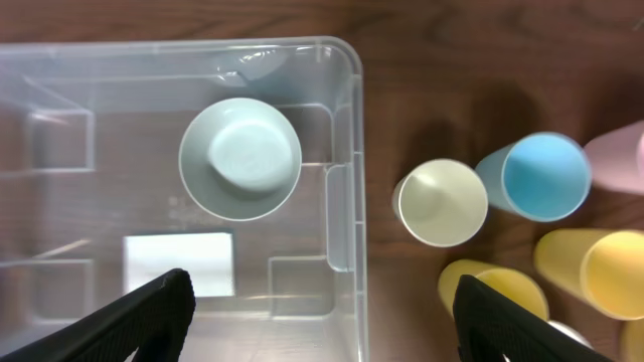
**Question:** What's the depth of pixel (254, 174) in this frame?
**Answer:** Along the camera's viewing axis, pixel (254, 174) is 358 mm out.

**Question:** What's the depth of pixel (304, 330) in this frame?
**Answer:** Along the camera's viewing axis, pixel (304, 330) is 367 mm out.

**Question:** What's the depth of pixel (55, 69) in this frame?
**Answer:** Along the camera's viewing axis, pixel (55, 69) is 267 mm out.

